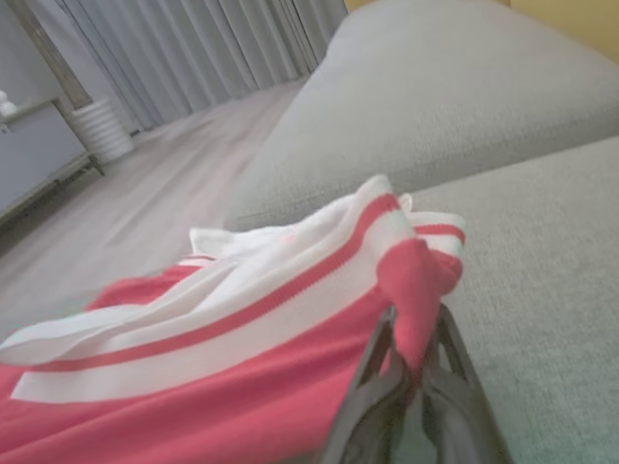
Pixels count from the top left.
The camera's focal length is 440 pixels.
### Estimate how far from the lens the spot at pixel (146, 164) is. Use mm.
Maybe 2831 mm.

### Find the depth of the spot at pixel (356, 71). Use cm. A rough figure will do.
I'd estimate 87 cm.

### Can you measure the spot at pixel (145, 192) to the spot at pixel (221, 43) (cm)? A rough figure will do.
I get 179 cm.

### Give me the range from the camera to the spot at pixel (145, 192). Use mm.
2291 mm or so.

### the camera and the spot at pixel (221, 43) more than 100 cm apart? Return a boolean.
True

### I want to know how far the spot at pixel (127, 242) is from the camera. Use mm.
Roughly 1784 mm.

